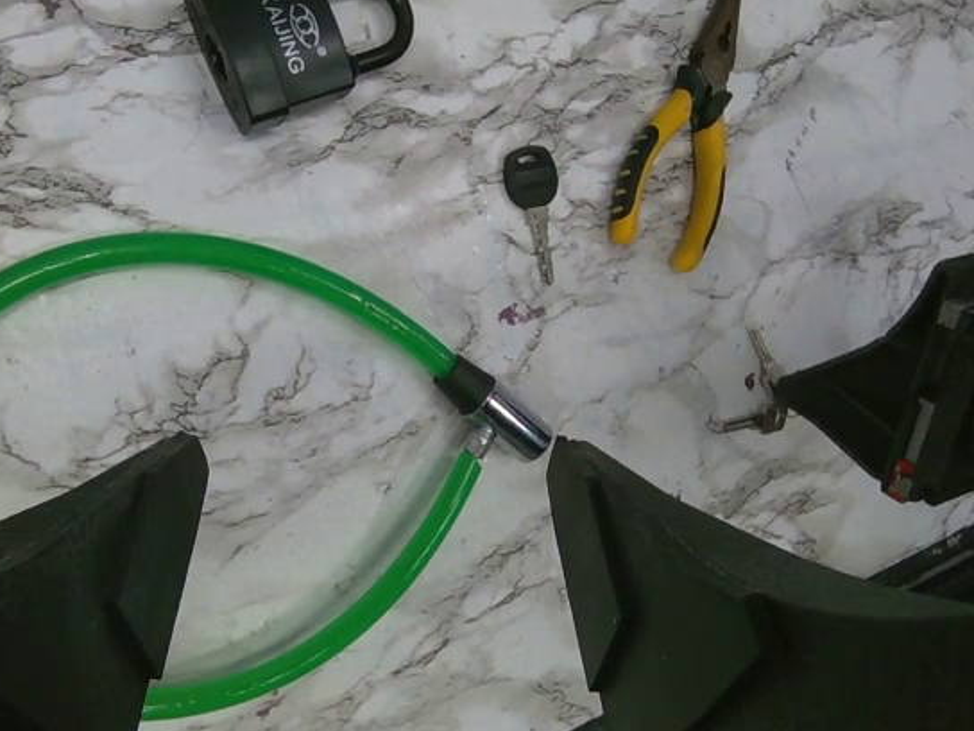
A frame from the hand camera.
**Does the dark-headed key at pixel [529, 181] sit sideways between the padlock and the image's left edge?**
no

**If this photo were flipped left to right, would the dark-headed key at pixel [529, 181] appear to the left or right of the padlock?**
left

